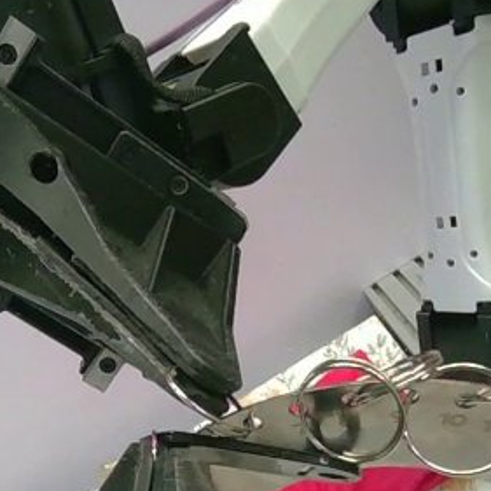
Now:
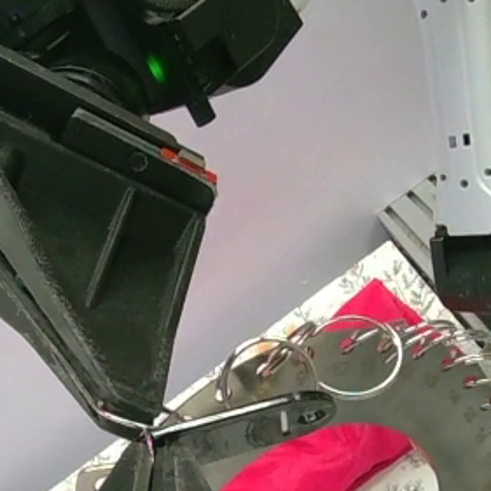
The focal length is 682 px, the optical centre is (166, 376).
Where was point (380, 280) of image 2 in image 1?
[364, 352]
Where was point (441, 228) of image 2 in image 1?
[427, 303]
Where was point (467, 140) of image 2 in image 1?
[454, 222]
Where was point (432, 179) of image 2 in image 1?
[418, 260]
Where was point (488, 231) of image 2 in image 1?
[472, 310]
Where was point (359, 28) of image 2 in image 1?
[357, 113]
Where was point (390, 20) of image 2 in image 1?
[387, 108]
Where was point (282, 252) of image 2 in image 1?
[269, 319]
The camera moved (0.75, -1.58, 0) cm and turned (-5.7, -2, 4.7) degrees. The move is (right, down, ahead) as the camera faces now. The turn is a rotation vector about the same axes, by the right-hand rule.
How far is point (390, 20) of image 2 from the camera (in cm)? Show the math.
In image 1: (387, 108)
Lens distortion: too large to triangulate
Estimated depth: about 70.3 cm
